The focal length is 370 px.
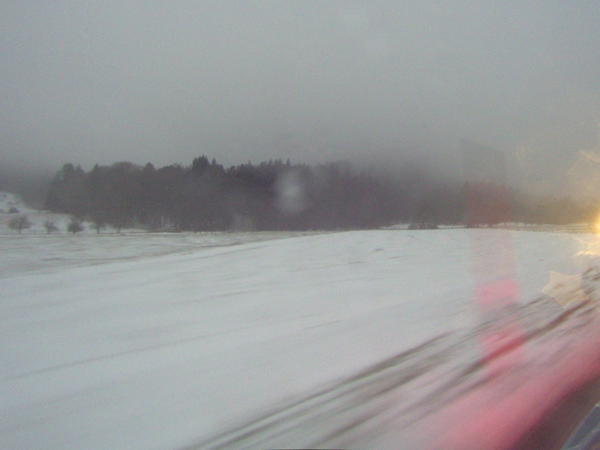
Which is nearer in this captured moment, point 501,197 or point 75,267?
point 501,197

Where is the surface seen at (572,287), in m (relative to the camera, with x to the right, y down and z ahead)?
(7.60, 1.67, 10.22)

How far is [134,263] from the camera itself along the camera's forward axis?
18384 millimetres

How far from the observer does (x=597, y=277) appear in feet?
38.2

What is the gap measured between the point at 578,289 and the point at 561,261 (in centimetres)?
1036

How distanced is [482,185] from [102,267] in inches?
681

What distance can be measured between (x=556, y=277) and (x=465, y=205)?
454 inches

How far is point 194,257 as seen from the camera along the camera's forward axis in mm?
21142

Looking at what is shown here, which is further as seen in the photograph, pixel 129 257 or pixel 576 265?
pixel 129 257

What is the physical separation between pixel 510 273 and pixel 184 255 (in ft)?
58.5

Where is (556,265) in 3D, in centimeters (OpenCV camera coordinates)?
(1122, 172, 1604)

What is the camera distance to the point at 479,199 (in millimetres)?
3800

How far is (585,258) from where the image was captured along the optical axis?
18.2m

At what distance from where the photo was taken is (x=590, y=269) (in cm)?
1385

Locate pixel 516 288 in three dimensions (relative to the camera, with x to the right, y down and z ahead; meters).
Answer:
(6.33, 1.79, 10.77)

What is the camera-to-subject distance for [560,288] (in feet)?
33.6

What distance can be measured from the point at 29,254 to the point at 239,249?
12.6 meters

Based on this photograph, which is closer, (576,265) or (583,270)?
(583,270)

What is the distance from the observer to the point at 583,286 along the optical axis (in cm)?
1001

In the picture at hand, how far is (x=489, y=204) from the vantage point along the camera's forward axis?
3809 millimetres

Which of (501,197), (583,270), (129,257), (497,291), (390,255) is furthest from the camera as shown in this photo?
(390,255)

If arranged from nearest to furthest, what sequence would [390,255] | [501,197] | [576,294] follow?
[501,197], [576,294], [390,255]

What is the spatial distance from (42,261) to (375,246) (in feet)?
68.9
